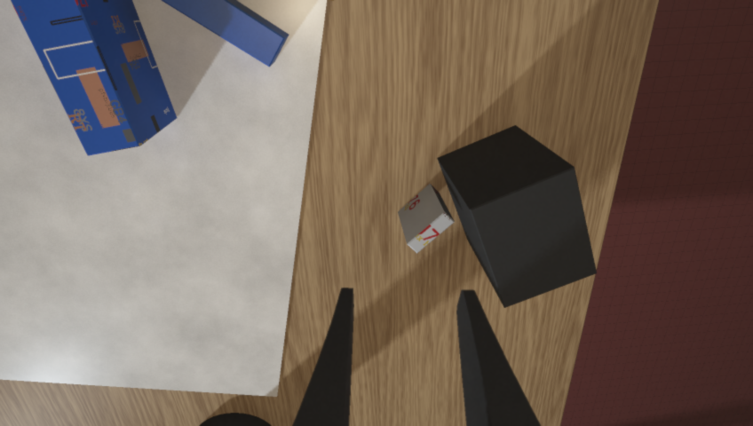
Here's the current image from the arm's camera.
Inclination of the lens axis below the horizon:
63°
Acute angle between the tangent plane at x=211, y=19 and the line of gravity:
90°
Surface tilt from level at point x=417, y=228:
89°
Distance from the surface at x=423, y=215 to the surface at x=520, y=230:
0.08 m
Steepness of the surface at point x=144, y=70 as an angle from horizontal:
90°
